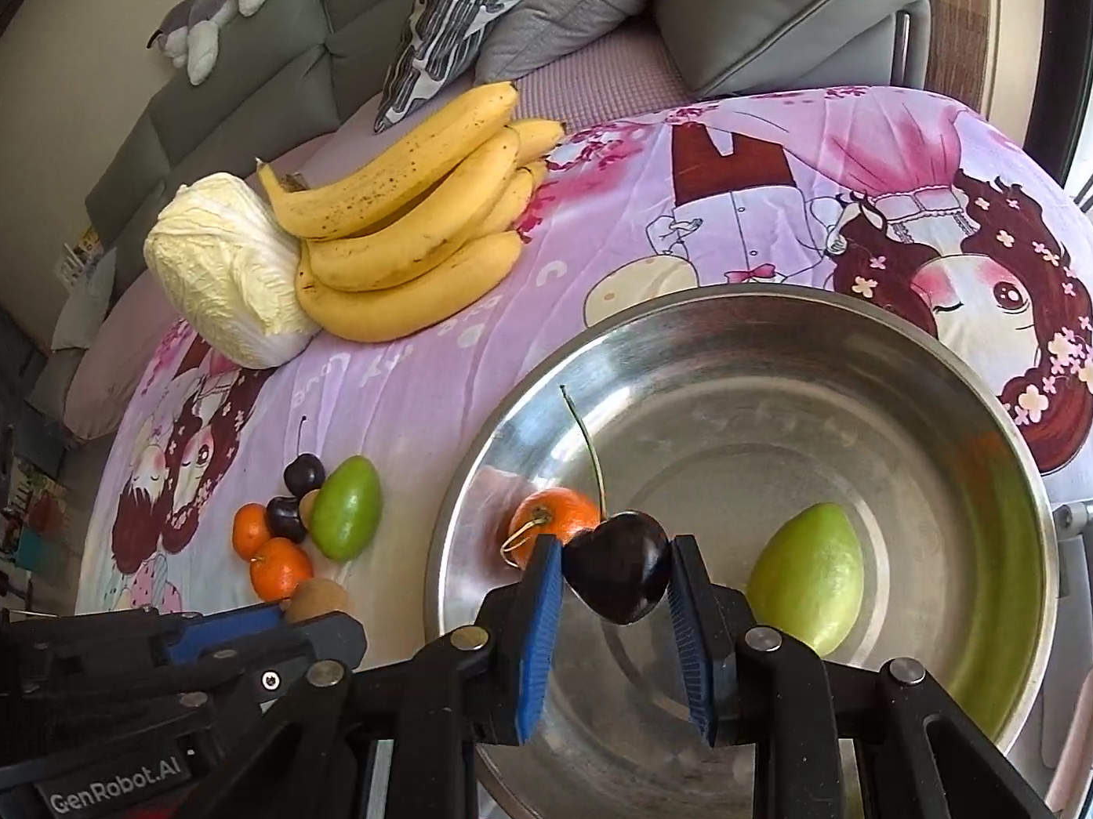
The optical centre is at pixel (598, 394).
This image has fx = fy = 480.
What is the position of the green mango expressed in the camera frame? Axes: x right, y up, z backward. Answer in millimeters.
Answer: (63, -51, -134)
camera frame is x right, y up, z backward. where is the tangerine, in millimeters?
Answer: (-19, -35, -174)
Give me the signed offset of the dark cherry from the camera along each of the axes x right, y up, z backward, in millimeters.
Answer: (3, -35, -111)
